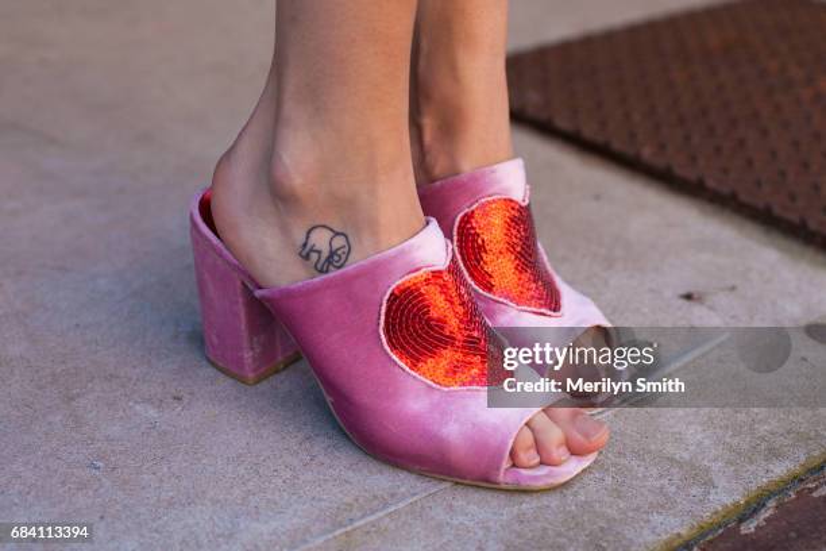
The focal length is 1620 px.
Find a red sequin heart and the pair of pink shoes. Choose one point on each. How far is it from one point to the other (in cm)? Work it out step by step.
Red sequin heart: pixel (442, 330), depth ≈ 82.1 cm
Pair of pink shoes: pixel (409, 330), depth ≈ 81.5 cm
Offset across the image ≈ 1.6 cm
Depth offset = 82.1 − 81.5 = 0.6 cm
Distance = √(offset across the image² + depth offset²) = √(1.6² + 0.6²) = 1.7 cm
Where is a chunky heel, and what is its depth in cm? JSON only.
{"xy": [234, 311], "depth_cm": 86.9}
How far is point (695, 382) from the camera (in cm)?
89.9
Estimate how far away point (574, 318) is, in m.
0.884
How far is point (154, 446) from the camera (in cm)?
82.5
